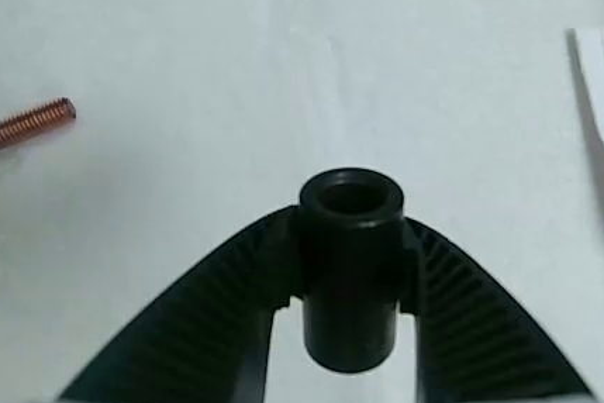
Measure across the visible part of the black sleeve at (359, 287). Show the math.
Actual span ≈ 4.3 cm
Edge pixels: (357, 168), (362, 370)
Span in the image = sqrt((362 - 357)^2 + (370 - 168)^2) = 202 px
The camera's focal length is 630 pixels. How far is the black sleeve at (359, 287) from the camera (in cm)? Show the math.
Distance from the camera = focal length * actual span / span in the image = 630 * 4.3 / 202 = 13.4 cm
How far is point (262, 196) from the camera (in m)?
0.239
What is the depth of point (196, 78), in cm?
24.2
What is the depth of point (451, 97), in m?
0.251
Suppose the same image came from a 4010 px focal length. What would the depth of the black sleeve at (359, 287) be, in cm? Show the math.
Distance from the camera = focal length * actual span / span in the image = 4010 * 4.3 / 202 = 85.4 cm
